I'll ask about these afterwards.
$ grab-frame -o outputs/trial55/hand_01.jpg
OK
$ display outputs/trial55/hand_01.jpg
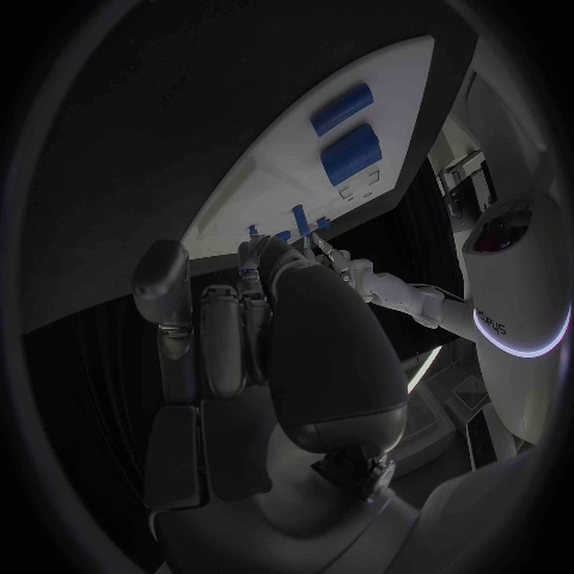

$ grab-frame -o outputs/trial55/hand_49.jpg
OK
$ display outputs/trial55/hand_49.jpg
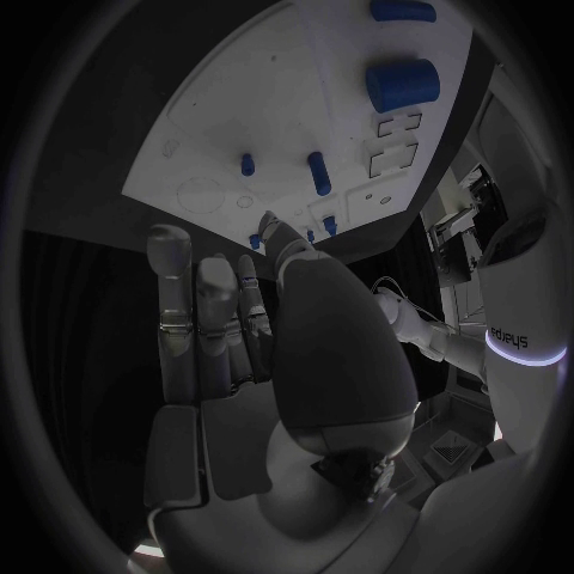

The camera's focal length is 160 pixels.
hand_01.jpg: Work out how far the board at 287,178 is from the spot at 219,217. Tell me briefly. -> ~80 millimeters
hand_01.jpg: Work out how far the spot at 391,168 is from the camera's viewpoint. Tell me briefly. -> 221 millimeters.
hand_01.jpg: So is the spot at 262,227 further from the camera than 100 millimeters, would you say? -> Yep
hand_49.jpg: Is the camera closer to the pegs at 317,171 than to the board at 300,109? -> Nope
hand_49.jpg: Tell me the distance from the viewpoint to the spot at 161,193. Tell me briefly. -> Close to 145 millimeters.
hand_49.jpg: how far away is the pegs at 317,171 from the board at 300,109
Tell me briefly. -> Looks like 54 millimeters.
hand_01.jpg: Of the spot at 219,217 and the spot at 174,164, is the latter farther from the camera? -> Nope
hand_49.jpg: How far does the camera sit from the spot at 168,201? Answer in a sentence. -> Its depth is about 161 millimeters.
